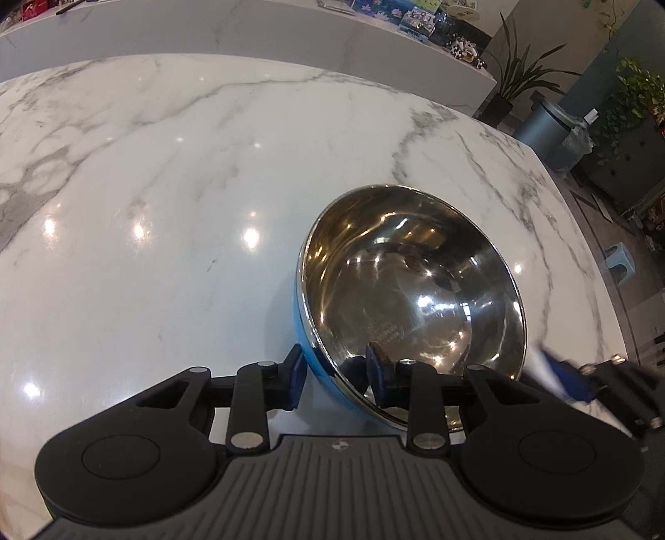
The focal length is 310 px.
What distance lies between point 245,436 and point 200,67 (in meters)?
0.387

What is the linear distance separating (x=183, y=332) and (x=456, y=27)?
165.9 cm

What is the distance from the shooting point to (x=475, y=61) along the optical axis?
1.137 m

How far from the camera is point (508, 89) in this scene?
1298 millimetres

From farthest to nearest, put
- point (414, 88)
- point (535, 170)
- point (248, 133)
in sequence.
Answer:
point (414, 88) → point (535, 170) → point (248, 133)

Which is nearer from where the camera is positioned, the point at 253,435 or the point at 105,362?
the point at 253,435

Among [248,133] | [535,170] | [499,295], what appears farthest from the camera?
[535,170]

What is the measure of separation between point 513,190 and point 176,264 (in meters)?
0.418

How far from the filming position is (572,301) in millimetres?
311

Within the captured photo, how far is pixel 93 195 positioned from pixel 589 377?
0.349 m

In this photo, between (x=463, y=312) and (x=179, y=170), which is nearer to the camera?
(x=463, y=312)

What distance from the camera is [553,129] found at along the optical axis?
1.228m

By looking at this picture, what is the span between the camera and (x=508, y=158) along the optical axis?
1.411ft

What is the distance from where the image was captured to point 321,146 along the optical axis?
0.885ft

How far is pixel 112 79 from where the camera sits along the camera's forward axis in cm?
23.0

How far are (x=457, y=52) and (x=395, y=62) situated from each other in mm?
331

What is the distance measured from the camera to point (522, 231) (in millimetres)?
330

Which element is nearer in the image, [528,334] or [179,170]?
[179,170]

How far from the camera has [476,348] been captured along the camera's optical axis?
0.543 feet

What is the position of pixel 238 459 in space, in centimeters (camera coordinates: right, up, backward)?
(-2.0, -3.7, -5.2)

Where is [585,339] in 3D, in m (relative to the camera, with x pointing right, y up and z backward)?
(0.307, -0.078, -0.289)

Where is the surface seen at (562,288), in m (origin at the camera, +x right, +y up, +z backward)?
(0.280, -0.015, -0.313)

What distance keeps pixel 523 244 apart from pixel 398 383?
31.0 centimetres
